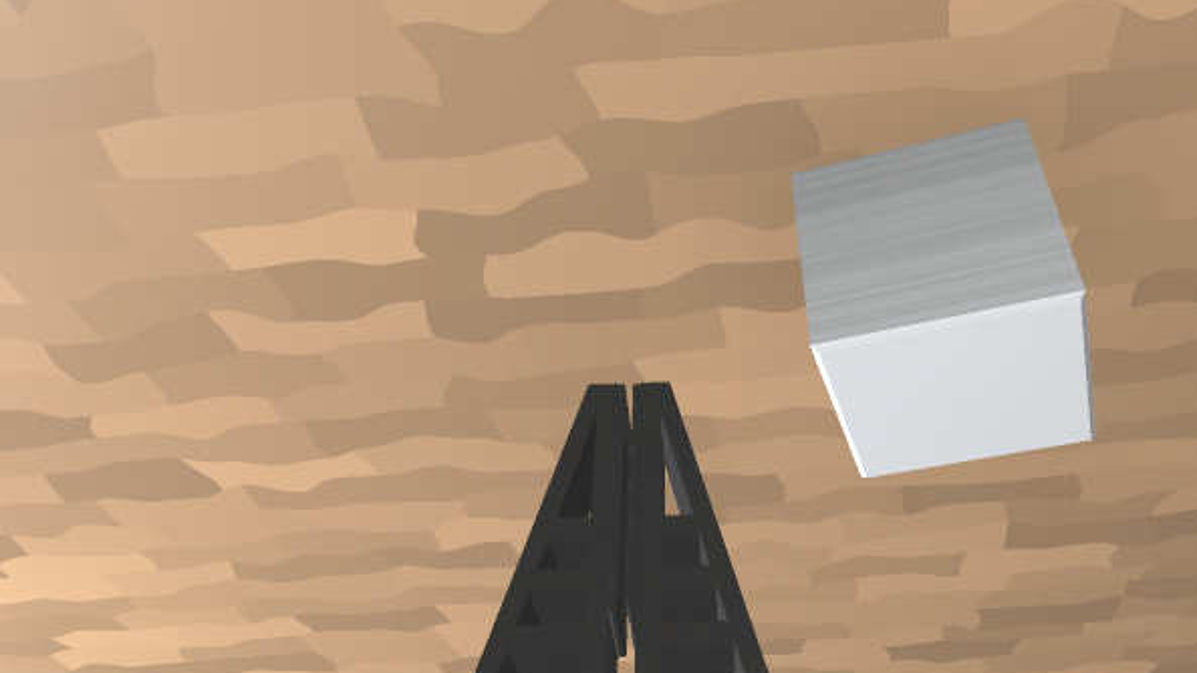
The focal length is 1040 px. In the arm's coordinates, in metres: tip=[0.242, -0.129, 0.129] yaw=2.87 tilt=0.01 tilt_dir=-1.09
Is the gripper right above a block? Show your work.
Block: pixel (944, 301)
Spot straight below the gripper: (645, 14)
Error right in the picture ≈ 0.054 m
Error up in the picture ≈ -0.035 m
Picture right, in the arm's axes = (cos(yaw), sin(yaw)) = (cos(2.87), sin(2.87)) = (-0.963, 0.268)
Picture up, in the arm's axes = (-sin(yaw), cos(yaw)) = (-0.268, -0.963)
Move = error right × picture right + error up × picture up = 0.054 × (-0.963, 0.268) + (-0.035) × (-0.268, -0.963) = (-0.043, 0.048) m
Target = tip + move = (0.242, -0.129) + (-0.043, 0.048) = (0.199, -0.081) m
Length of the move = √((-0.043)² + 0.048²) = 0.064 m
Lined up (within 0.02 m)? 0.064 ≥ 0.02, so no
